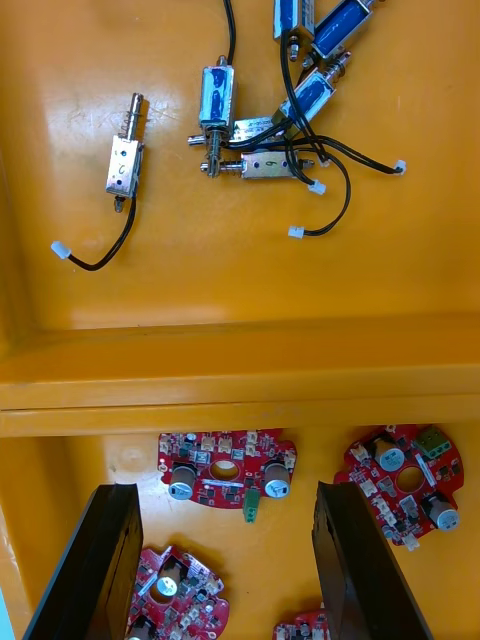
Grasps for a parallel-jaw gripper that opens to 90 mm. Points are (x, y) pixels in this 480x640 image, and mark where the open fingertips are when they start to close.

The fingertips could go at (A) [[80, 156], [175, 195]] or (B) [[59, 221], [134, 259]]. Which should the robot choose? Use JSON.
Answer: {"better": "A", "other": "slips"}

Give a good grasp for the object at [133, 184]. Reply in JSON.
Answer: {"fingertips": [[92, 176], [156, 204]]}

